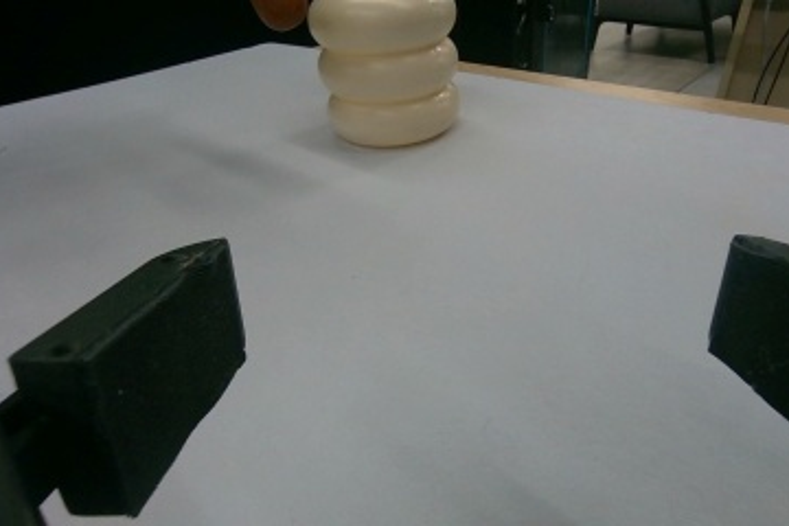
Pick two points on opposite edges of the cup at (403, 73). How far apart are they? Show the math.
Actual size ≈ 9.5 cm
Edges: (321, 73), (454, 73)
Size in the image = 454 − 321 = 133 px
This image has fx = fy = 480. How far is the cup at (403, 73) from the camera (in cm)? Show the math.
Depth = focal length × actual size ÷ size in the image = 480 × 9.5 ÷ 133 = 34.3 cm
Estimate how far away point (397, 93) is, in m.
0.33
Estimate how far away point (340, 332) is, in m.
0.20
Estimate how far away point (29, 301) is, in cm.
23.0
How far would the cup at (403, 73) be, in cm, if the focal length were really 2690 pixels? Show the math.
Depth = focal length × actual size ÷ size in the image = 2690 × 9.5 ÷ 133 = 192.1 cm
